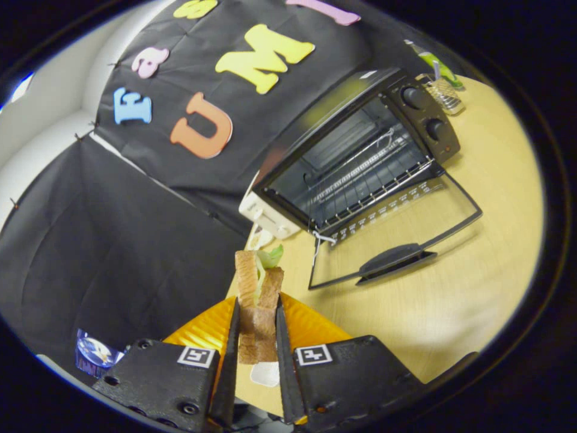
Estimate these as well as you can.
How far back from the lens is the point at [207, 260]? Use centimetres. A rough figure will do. Roughly 94 cm from the viewpoint.
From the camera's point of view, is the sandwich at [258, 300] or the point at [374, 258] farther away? The point at [374, 258] is the farther one.
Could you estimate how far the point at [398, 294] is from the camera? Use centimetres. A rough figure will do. 20 cm, roughly.
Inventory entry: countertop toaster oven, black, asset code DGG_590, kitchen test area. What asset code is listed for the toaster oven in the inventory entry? The asset code listed for the toaster oven is DGG_590.
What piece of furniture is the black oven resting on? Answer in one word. Table
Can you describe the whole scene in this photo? A gripper with two dark jaws holds a sandwich near a light wooden table. A black toaster oven sits on the table with its door open. Behind it, black cloth is decorated with large colorful letters.
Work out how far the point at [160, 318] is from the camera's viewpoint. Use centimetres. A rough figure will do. Roughly 65 cm from the viewpoint.
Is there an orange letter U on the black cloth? Yes, there is an orange letter U on the black cloth.
